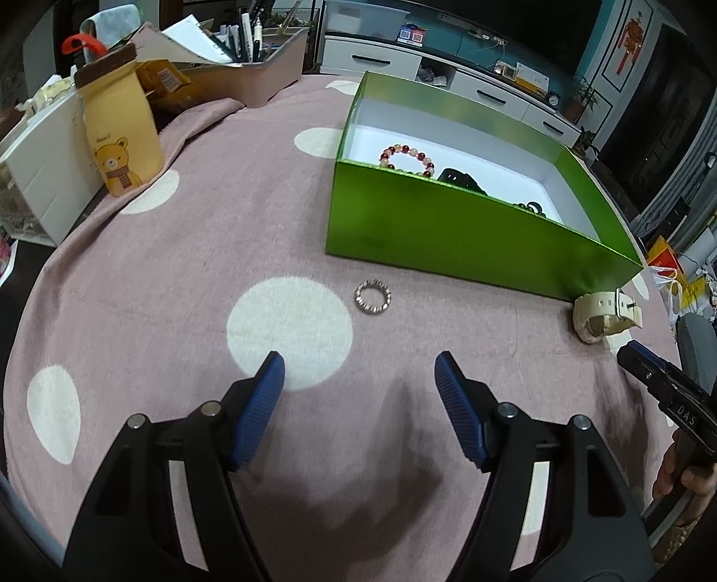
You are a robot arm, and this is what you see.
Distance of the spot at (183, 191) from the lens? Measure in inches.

7.6 inches.

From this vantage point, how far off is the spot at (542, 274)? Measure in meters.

It's 0.173 meters away.

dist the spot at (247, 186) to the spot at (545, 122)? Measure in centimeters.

I'd say 224.7 centimeters.

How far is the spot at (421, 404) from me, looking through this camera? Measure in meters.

Maybe 0.139 meters.

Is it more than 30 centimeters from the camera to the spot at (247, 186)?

no

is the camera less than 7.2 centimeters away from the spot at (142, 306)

no

